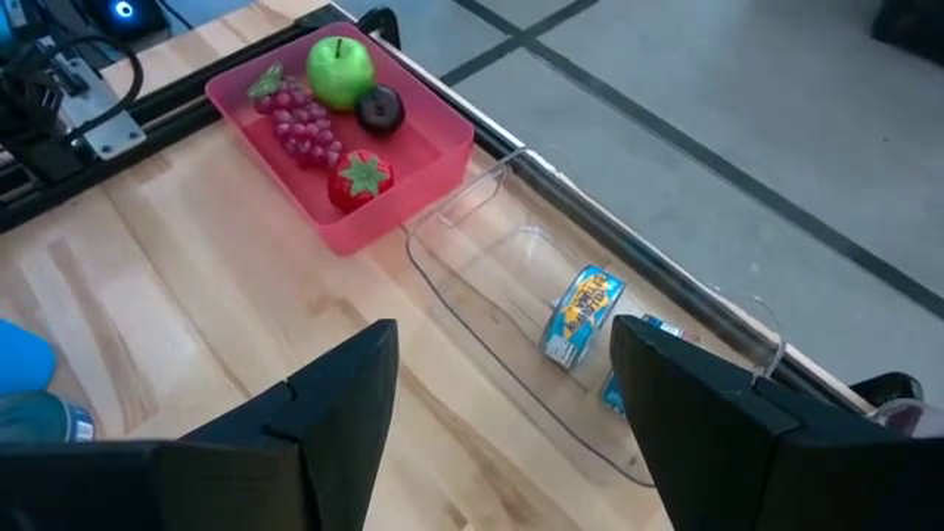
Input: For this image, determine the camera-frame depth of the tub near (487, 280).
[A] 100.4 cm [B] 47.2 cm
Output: B
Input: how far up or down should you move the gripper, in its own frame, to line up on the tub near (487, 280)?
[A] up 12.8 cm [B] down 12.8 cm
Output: B
